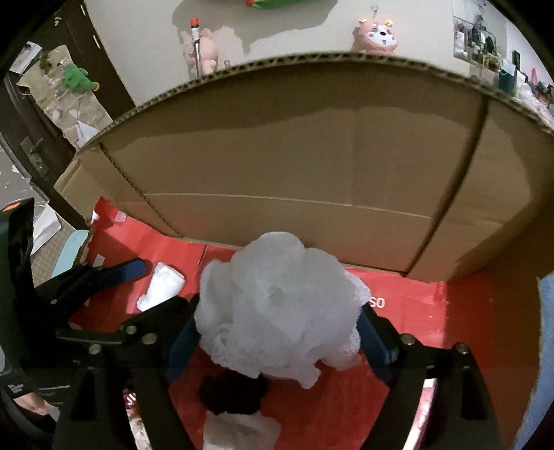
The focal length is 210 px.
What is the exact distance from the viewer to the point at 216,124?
7.6cm

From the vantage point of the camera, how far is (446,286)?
12.3cm

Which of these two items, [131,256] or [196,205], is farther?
[131,256]

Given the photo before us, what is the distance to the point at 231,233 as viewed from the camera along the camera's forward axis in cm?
16.1

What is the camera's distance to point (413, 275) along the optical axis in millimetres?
128

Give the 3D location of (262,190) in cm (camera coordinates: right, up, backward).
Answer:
(-0.8, 2.6, -10.7)

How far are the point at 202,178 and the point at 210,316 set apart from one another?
2.93 inches

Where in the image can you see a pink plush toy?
[377,36]

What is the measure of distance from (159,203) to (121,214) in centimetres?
8.5

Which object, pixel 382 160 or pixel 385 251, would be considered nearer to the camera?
pixel 382 160

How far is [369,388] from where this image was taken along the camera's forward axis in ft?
0.342

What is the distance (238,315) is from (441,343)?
14.3 centimetres

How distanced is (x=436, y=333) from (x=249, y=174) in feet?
0.534

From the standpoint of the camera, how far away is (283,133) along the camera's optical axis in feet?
0.241

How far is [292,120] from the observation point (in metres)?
0.067

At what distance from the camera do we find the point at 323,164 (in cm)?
8.1

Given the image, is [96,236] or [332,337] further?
[96,236]

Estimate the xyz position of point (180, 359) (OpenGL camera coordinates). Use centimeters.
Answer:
(-4.0, -4.9, -7.0)
